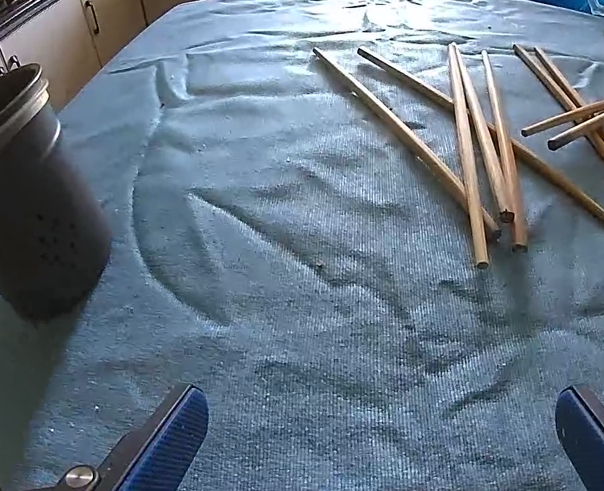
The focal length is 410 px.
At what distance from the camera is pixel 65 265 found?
0.174 meters

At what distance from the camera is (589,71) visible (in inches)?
11.61

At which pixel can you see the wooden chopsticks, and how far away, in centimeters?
(487, 149), 20.3 centimeters

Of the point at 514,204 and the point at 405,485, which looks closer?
the point at 405,485

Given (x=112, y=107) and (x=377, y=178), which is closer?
(x=377, y=178)

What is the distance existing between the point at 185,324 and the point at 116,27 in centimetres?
148.8

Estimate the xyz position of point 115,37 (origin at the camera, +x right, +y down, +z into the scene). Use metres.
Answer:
(-0.707, -0.739, 1.242)

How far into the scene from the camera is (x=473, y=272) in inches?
6.69

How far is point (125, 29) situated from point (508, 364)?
5.341 feet

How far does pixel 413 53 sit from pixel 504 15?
0.198 m

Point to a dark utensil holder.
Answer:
(8, 194)

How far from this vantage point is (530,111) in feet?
0.829

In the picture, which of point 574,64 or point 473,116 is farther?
point 574,64

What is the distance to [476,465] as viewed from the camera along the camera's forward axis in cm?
11.6

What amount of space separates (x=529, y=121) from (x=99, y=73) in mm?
418

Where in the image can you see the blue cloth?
[319,328]

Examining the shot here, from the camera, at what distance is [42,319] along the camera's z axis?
181 mm

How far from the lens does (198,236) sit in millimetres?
203

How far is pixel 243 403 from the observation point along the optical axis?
0.144 metres

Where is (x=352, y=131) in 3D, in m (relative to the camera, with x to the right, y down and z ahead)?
(0.030, -0.071, 0.247)
